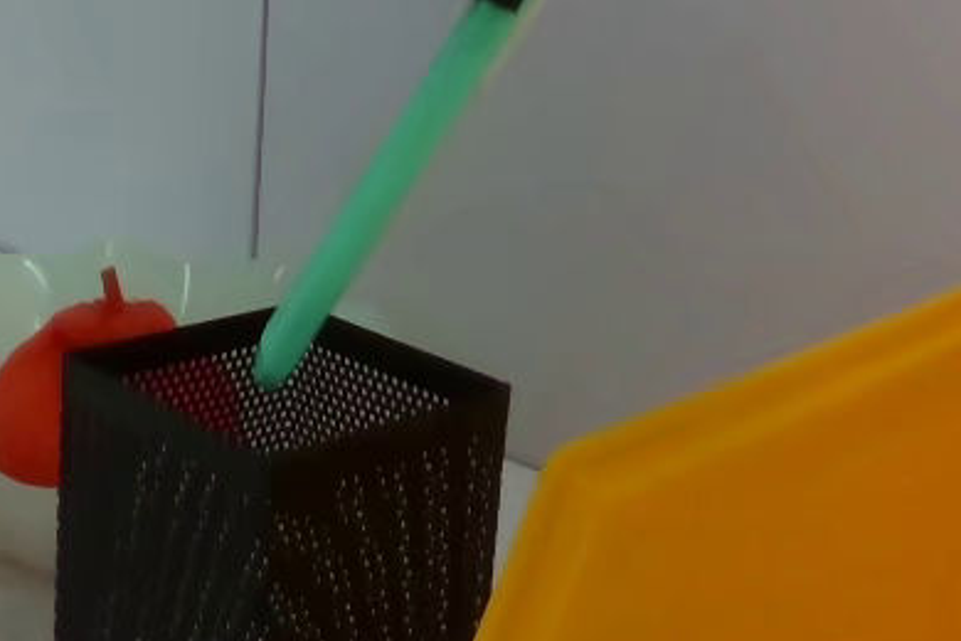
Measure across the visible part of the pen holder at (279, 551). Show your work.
Actual size ≈ 9.6 cm
Edge pixels: (61, 545), (492, 559)
Size in pixels = √((492 − 61)² + (559 − 545)²) = 431 px
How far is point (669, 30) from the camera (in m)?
0.490
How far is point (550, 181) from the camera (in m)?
0.532
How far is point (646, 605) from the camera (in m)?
0.272
